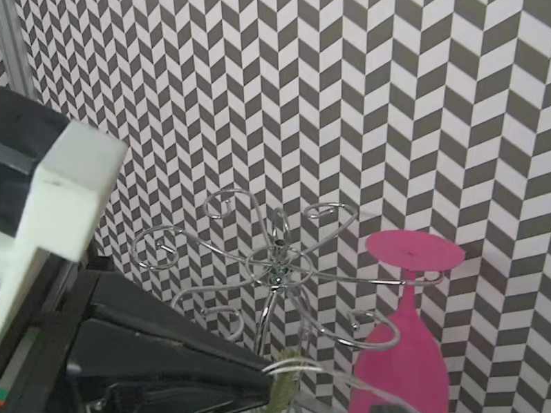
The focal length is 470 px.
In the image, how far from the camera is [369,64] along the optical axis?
47.7 centimetres

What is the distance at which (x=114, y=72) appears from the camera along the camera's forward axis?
0.65m

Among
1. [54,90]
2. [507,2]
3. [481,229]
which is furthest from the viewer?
[54,90]

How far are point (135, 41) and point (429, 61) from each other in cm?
36.8

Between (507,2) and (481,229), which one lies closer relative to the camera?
(507,2)

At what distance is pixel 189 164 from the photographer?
0.65m

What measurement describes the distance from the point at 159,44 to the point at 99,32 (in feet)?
0.39

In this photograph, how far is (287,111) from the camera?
1.771ft

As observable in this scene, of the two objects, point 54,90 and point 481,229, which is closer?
point 481,229

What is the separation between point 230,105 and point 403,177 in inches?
8.14

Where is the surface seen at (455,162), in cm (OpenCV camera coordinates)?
(15.5, -4.0, 48.3)

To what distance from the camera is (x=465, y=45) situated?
43.7cm

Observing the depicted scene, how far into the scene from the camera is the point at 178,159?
2.152ft

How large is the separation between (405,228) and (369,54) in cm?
17.3

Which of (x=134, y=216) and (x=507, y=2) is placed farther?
(x=134, y=216)

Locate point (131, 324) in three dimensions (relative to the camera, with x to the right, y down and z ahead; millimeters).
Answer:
(-61, 47, 192)

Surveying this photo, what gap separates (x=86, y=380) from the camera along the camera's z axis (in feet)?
0.56

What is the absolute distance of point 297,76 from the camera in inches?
20.33

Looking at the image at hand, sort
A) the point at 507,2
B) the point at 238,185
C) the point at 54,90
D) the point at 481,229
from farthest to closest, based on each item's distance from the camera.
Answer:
the point at 54,90 > the point at 238,185 > the point at 481,229 > the point at 507,2

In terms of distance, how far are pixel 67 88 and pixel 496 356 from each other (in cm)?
67.7

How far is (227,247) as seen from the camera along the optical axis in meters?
0.68

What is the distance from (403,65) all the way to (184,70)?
264mm

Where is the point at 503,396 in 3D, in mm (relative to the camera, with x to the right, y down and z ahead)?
(215, 174, 563)
